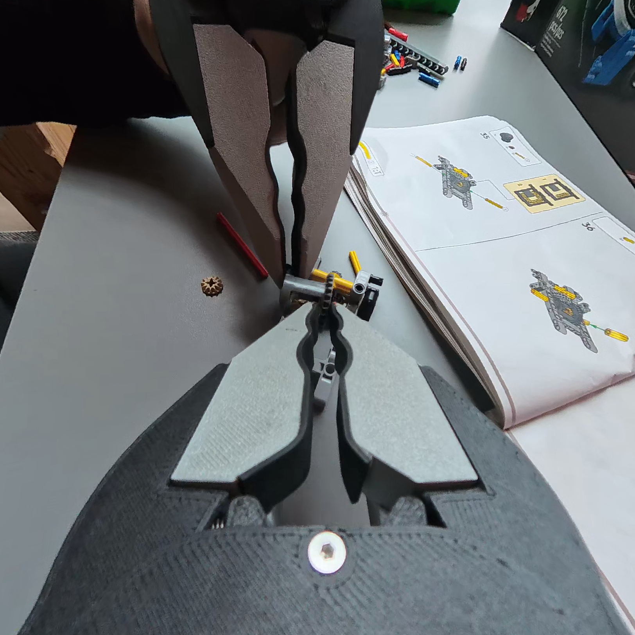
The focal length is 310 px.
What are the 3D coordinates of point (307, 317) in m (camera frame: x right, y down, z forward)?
(-0.004, 0.001, 0.122)

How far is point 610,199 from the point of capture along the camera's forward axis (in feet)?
0.913

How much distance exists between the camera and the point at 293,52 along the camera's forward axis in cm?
15.3

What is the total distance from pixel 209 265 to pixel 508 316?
0.190 m

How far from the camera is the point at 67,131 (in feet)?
2.954

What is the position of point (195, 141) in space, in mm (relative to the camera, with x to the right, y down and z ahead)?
(-101, -145, 274)

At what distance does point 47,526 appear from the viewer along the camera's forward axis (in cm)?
13.1

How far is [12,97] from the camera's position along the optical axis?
24.1 cm

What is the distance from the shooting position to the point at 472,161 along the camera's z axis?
288 mm

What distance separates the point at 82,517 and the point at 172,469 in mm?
16

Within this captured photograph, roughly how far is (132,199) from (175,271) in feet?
0.246

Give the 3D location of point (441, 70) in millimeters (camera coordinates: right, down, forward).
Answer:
(137, -270, 361)

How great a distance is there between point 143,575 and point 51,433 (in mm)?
146

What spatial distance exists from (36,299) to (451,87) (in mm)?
428

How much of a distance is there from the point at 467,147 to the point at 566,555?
1.093 ft

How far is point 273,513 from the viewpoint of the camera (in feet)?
0.453

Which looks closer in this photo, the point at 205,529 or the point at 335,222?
the point at 205,529

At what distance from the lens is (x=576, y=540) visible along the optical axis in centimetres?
5.2

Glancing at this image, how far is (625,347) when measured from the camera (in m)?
0.186
